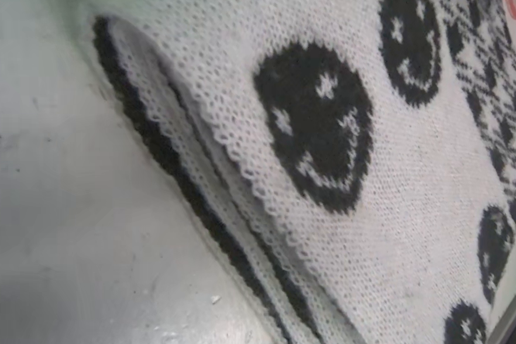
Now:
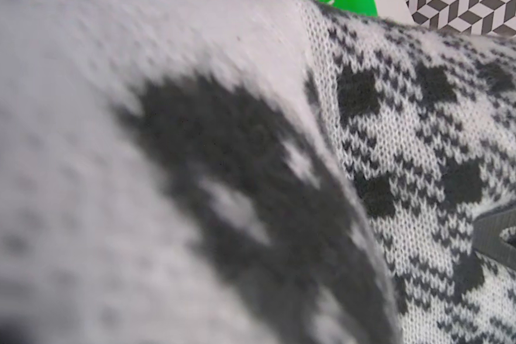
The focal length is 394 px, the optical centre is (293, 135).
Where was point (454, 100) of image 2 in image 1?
moved
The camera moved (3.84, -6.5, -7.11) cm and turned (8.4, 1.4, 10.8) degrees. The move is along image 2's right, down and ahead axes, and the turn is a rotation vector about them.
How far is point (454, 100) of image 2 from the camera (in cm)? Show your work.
Same point in image 1: it moved, so can't triangulate
Depth by eye ~ 17.9 cm
